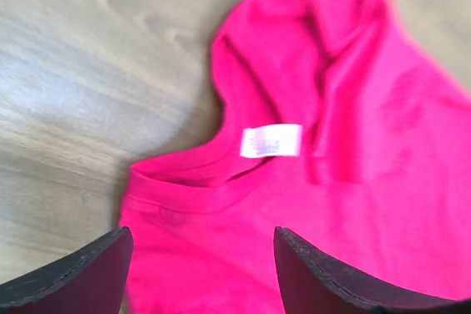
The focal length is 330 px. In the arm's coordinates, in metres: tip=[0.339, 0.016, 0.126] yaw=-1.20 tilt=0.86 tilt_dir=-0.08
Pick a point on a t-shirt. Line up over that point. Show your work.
T-shirt: pixel (375, 176)
Going straight down, the gripper lands at: (144, 202)
Gap right in the picture ≈ 0.259 m
Gap up in the picture ≈ 0.009 m
Picture right, in the arm's axes = (cos(yaw), sin(yaw)) = (cos(-1.20), sin(-1.20)) = (0.362, -0.932)
Picture up, in the arm's axes = (-sin(yaw), cos(yaw)) = (0.932, 0.362)
Move = gap right · picture right + gap up · picture up = 0.259 · (0.362, -0.932) + 0.009 · (0.932, 0.362) = (0.102, -0.238) m
New position = tip + move = (0.339, 0.016) + (0.102, -0.238) = (0.441, -0.222) m
Length of the move = √(0.102² + (-0.238)²) = 0.259 m
Already lined up (within 0.02 m)? 0.259 ≥ 0.02, so no
